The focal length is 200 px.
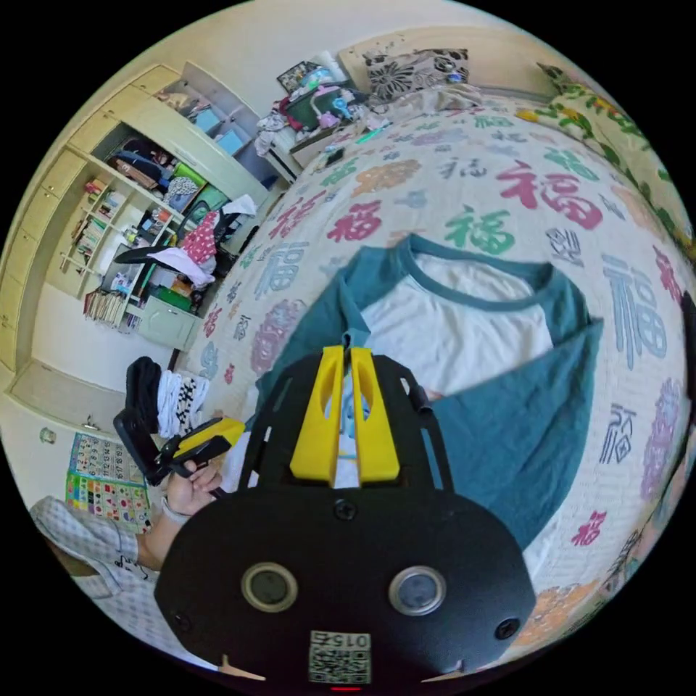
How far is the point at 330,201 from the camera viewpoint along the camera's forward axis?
0.42m

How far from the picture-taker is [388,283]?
25.3cm

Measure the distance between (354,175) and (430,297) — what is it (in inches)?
18.31

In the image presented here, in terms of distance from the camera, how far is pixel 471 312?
0.19 metres

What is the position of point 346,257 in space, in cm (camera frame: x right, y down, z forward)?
(-0.4, -16.1, 32.0)

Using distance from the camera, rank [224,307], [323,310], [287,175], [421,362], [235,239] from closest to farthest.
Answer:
[421,362]
[323,310]
[224,307]
[287,175]
[235,239]

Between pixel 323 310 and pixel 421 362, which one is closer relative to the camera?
pixel 421 362

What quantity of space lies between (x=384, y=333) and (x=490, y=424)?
0.15 m

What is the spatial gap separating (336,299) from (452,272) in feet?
0.52

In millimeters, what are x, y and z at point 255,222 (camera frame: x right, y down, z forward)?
(-969, -1344, 1728)

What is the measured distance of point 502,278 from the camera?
0.18m

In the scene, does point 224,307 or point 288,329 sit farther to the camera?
point 224,307

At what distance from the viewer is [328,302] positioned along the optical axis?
11.14 inches

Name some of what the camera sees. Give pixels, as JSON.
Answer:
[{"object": "quilted cream bedspread", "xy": [507, 174]}]

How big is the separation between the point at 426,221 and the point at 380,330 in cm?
19.1

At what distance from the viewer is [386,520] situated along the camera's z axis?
0.04m

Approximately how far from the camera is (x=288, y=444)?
0.07 metres

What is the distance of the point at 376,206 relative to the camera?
1.081 feet
